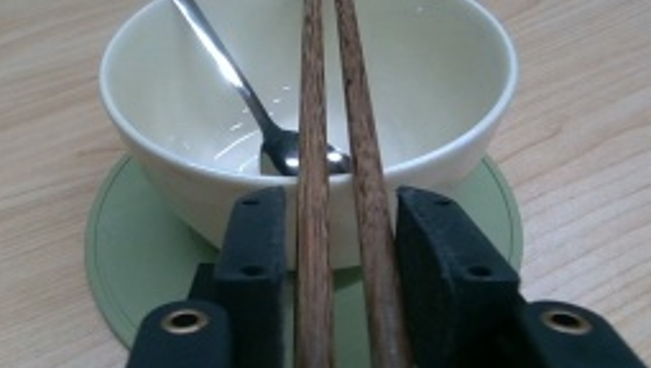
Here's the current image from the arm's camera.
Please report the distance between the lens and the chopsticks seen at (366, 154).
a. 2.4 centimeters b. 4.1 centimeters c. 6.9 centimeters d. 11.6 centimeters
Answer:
d
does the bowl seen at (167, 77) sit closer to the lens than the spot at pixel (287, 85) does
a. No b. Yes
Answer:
b
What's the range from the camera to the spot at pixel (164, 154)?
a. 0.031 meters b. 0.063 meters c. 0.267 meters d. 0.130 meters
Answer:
d
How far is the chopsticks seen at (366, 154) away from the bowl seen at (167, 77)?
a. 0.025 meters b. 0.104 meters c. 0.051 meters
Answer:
b
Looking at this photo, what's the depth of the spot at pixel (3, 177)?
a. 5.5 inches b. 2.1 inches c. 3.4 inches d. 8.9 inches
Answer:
d
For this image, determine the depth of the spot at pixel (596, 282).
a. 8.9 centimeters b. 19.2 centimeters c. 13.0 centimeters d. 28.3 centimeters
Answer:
b
